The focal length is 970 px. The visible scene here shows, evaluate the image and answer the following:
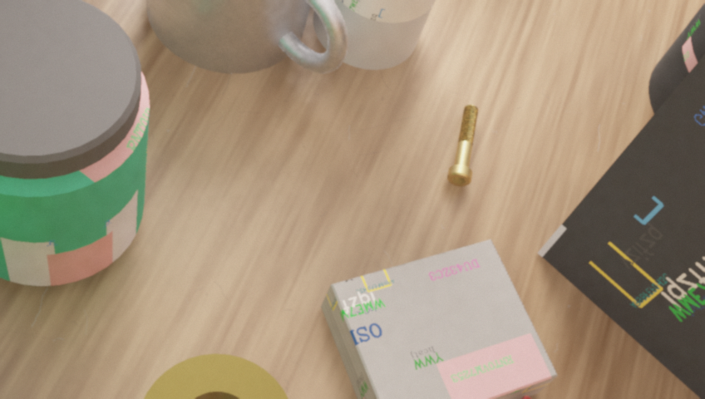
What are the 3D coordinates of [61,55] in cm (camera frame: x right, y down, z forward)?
(-10.9, -5.4, 36.5)

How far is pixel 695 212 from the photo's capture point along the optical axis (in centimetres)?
40.0

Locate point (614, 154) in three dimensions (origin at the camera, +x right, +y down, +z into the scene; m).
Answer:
(0.144, -0.025, 0.534)

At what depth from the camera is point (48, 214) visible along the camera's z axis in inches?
14.53

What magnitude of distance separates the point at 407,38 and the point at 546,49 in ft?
0.32

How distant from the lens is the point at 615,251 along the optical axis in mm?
449

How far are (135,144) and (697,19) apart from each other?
0.31 m

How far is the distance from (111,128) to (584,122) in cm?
28.7

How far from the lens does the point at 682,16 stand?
599 mm

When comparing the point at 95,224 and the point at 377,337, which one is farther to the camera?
the point at 377,337

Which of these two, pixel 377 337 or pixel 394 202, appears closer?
pixel 377 337

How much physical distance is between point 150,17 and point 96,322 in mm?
170

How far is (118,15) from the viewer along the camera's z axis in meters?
0.51

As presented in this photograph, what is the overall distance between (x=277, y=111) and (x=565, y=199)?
15.8 cm

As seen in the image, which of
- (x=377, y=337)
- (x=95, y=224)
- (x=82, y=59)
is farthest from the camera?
(x=377, y=337)

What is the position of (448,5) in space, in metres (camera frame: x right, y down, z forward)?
(0.056, -0.112, 0.563)

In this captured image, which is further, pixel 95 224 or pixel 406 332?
pixel 406 332

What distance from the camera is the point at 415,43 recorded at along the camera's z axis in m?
0.53

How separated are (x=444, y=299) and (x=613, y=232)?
83 mm

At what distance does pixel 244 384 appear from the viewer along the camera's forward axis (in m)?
0.41

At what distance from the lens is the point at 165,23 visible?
19.39 inches

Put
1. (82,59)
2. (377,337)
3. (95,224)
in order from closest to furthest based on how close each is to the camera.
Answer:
(82,59), (95,224), (377,337)

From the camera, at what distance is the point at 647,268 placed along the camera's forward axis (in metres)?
0.44
